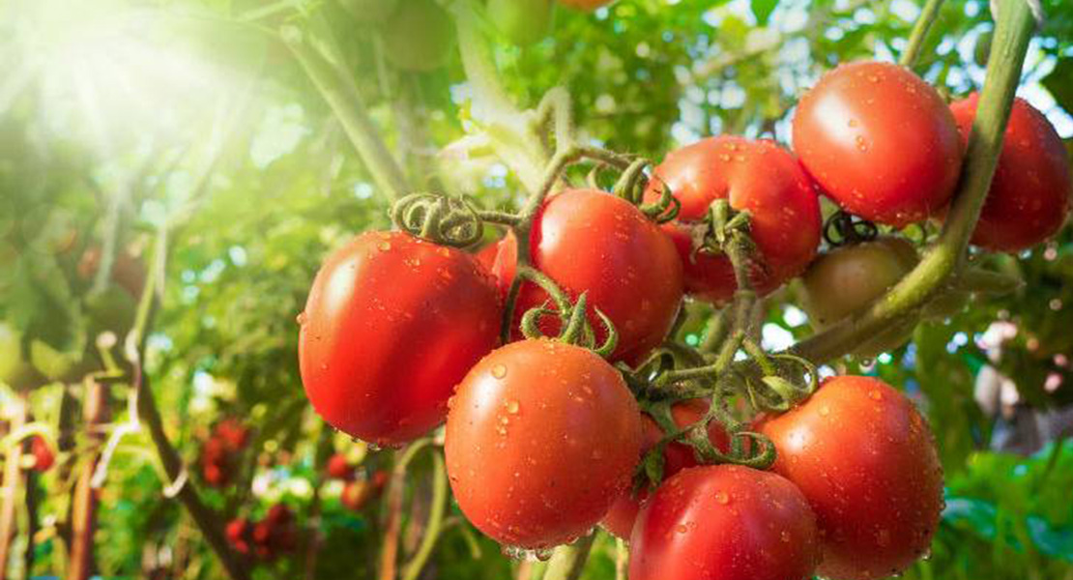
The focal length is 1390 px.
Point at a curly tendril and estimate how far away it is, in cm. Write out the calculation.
Location: (439, 218)
Edges: (391, 208), (483, 229)
Size in pixels = √((483 − 391)² + (229 − 208)²) = 94 px
Real size ≈ 3.1 cm
Distance = focal length × real size ÷ size in pixels = 1390 × 3.1 ÷ 94 = 45.8 cm
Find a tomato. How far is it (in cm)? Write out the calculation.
Location: (392, 334)
Edges: (333, 424), (450, 248)
Size in pixels = √((450 − 333)² + (424 − 248)²) = 211 px
Real size ≈ 6.7 cm
Distance = focal length × real size ÷ size in pixels = 1390 × 6.7 ÷ 211 = 44.1 cm
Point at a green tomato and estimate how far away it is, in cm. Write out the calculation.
Location: (854, 277)
Edges: (803, 305), (911, 245)
Size in pixels = √((911 − 803)² + (305 − 245)²) = 124 px
Real size ≈ 4.7 cm
Distance = focal length × real size ÷ size in pixels = 1390 × 4.7 ÷ 124 = 52.7 cm
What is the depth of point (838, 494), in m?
0.434
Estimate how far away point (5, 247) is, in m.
0.774
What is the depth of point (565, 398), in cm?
40.6
